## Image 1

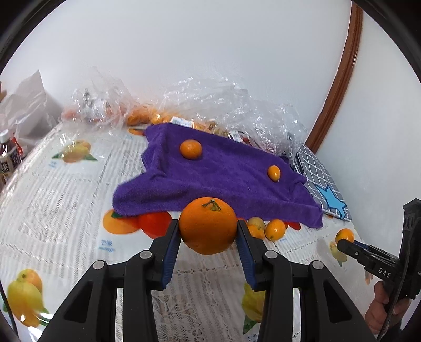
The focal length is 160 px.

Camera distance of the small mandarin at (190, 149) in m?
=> around 0.29 metres
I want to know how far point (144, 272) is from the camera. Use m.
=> around 0.06 metres
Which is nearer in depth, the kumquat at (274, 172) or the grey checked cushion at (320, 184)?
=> the kumquat
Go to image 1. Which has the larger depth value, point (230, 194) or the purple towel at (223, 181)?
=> the purple towel at (223, 181)
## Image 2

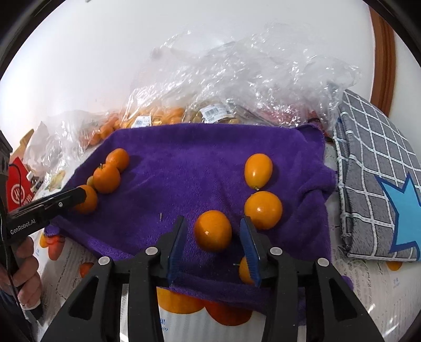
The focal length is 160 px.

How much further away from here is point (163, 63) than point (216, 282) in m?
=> around 0.19 metres
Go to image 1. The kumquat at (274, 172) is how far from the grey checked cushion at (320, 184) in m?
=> around 0.24 metres
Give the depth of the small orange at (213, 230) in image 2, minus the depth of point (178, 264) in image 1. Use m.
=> -0.03 metres
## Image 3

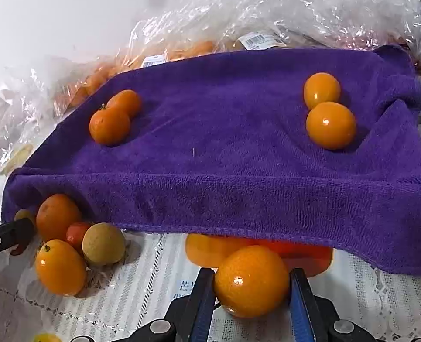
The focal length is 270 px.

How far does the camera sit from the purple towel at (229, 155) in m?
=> around 0.20 metres
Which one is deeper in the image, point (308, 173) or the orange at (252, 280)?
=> point (308, 173)
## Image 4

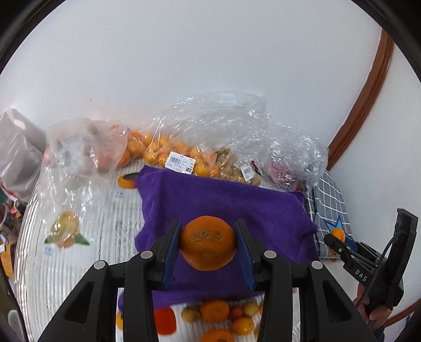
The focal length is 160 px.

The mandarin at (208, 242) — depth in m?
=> around 0.10 metres
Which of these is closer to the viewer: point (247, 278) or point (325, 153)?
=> point (247, 278)
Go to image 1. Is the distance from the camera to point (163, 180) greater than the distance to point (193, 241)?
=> yes
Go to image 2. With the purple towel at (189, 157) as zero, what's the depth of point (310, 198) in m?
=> around -0.10 metres
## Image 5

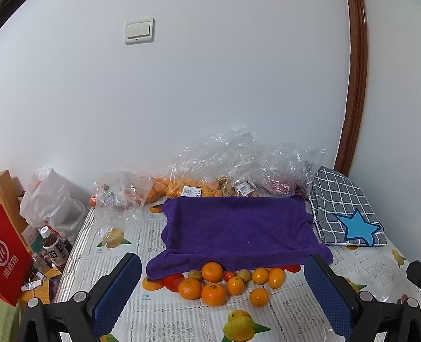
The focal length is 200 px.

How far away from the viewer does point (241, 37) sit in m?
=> around 0.51 metres
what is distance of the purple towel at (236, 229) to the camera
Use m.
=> around 0.46 metres
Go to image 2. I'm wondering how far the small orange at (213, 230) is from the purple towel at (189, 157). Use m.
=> around 0.14 metres
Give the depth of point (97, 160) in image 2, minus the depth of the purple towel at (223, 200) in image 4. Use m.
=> -0.09 metres
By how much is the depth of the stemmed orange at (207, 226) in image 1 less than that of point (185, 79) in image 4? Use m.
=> 0.21 metres
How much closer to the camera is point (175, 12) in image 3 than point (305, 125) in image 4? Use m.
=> 0.09 metres
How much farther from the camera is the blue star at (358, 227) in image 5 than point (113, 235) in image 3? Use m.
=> 0.27 metres
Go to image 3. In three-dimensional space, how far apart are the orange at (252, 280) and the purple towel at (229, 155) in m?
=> around 0.11 metres
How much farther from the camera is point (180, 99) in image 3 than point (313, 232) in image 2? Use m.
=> 0.19 metres
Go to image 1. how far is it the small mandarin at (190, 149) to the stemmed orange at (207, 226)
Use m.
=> around 0.21 metres
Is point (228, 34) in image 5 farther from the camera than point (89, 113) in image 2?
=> yes
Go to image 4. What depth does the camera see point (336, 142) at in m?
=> around 0.53 metres
